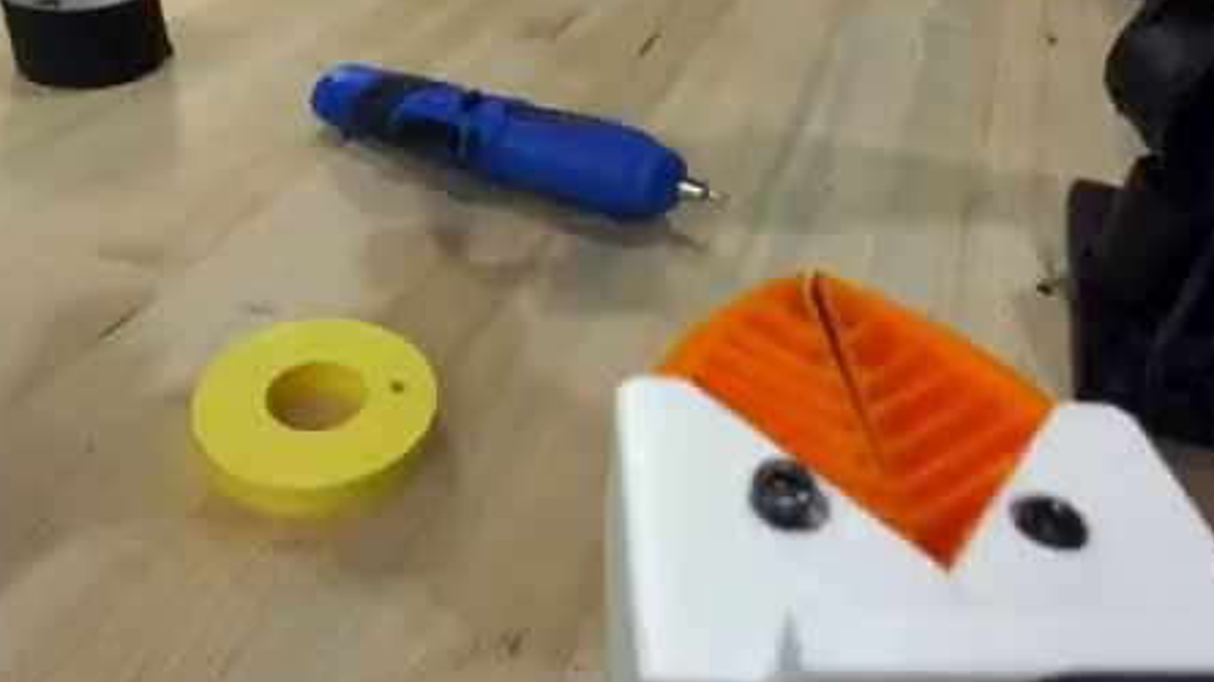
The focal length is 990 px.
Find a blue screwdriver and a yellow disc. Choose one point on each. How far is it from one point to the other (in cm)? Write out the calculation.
Blue screwdriver: at (563, 154), depth: about 48.9 cm
Yellow disc: at (295, 467), depth: about 33.9 cm
Offset in the image plane: about 15.2 cm
Depth offset = 48.9 - 33.9 = 15.0 cm
Straight-line distance = sqrt(offset in the image plane^2 + depth offset^2) = sqrt(15.2^2 + 15.0^2) = 21.4 cm
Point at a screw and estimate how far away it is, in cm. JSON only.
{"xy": [787, 500], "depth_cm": 11.0}
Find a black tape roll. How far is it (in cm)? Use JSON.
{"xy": [83, 17], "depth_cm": 54.8}
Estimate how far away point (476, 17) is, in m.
0.699
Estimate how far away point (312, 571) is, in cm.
32.5
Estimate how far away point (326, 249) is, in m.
0.466
